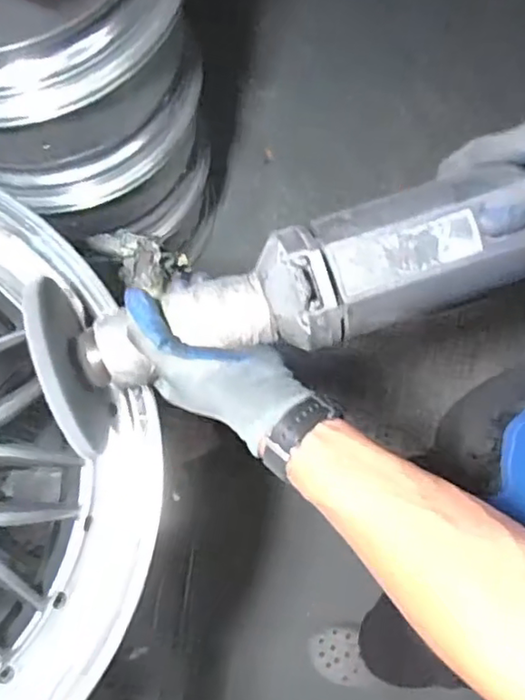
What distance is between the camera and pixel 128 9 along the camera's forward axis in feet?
2.58

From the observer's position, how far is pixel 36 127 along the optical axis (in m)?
0.80

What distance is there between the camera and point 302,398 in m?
0.45

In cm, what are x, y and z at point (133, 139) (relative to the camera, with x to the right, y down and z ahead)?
(-20.4, -33.0, 95.2)

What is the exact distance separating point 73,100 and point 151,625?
2.876 ft

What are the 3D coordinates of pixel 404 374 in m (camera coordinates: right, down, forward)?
(0.293, 0.050, 1.301)

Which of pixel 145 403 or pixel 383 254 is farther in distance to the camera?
pixel 145 403

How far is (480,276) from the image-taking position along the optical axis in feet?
1.50

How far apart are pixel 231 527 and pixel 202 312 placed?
0.87 metres

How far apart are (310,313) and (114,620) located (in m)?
0.29

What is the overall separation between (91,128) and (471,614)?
2.604ft

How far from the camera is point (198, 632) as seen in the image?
1138mm

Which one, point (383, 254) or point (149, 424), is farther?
point (149, 424)

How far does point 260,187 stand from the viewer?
1.46 m

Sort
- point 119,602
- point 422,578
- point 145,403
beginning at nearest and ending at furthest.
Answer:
point 422,578 < point 119,602 < point 145,403

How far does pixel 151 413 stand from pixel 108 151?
535 mm

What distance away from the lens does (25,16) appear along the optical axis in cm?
67.9

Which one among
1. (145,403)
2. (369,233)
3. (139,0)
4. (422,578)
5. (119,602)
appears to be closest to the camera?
(422,578)

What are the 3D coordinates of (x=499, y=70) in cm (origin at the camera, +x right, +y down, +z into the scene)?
(73.2, -87.5, 195.3)

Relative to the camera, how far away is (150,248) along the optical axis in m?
0.64

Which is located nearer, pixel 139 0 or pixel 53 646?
pixel 53 646

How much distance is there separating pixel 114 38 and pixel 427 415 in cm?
90.6

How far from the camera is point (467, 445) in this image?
28.04 inches
